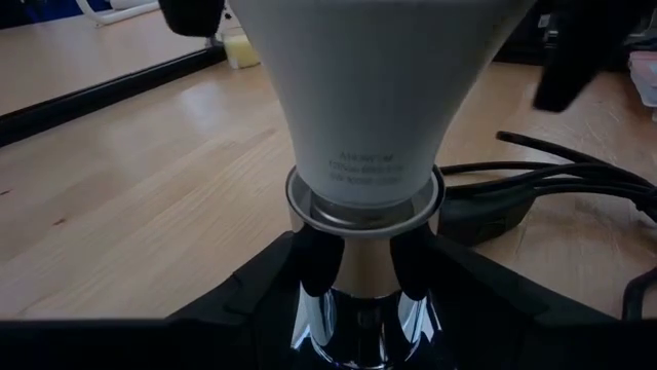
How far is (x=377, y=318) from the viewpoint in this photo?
0.316 feet

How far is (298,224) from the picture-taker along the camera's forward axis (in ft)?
0.282

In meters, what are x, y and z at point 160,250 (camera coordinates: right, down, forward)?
(-0.093, 0.034, 0.180)

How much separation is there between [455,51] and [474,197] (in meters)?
0.135

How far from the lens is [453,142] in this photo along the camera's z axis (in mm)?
259

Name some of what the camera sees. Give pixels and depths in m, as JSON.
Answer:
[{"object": "white lightbulb", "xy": [358, 93], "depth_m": 0.053}, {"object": "round silver socket", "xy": [365, 228], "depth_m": 0.078}]

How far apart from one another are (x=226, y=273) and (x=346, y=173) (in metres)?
0.120

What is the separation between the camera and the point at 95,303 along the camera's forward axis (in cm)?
15.4

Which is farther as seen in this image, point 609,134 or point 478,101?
point 478,101

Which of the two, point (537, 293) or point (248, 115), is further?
point (248, 115)

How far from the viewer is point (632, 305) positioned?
0.137 meters

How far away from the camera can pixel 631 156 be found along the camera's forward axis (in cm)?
22.8

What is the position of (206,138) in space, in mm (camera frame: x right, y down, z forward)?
(-108, -43, 290)

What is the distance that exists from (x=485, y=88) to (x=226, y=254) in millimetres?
303

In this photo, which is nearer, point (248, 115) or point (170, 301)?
point (170, 301)

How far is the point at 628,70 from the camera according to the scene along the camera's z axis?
0.340 metres

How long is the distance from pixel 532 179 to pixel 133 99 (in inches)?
16.04

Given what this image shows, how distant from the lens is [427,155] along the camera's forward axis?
7.0 cm
